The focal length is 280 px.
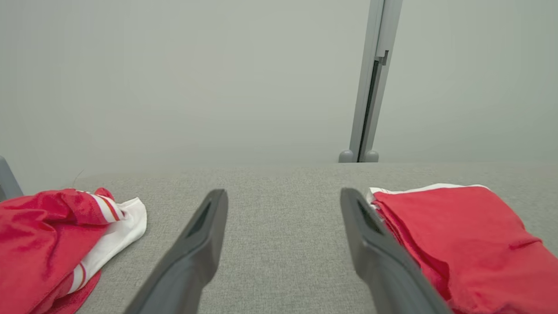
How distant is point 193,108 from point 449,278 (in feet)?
2.235

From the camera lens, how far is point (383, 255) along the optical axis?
0.237 ft

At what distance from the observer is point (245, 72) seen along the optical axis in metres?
0.703

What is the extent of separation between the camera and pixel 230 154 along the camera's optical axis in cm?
80.3

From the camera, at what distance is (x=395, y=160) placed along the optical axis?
824mm

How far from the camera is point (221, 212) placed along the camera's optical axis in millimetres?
94

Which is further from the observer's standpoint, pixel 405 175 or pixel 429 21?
pixel 429 21

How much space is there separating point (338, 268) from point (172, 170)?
0.309m

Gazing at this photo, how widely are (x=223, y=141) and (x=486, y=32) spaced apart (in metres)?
0.705

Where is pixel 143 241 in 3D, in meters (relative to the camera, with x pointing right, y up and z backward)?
(-0.142, -0.089, -0.297)

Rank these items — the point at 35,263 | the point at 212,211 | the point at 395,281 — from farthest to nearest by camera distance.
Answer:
the point at 35,263
the point at 212,211
the point at 395,281

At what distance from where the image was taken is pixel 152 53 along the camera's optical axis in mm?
677

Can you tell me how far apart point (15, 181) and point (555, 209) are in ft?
3.985

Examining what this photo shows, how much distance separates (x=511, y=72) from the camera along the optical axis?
70.7cm

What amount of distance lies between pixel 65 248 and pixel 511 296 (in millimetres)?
347

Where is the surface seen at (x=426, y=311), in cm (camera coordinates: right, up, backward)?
(3.1, -3.3, -5.7)

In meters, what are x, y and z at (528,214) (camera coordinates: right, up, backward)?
(0.309, -0.070, -0.327)

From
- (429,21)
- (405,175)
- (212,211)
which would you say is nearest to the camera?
(212,211)

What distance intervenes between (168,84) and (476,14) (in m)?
0.741

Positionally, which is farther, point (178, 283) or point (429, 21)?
point (429, 21)

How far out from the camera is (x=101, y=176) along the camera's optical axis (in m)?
0.461

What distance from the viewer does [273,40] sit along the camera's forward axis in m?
0.671

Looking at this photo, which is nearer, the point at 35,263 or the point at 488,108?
the point at 35,263
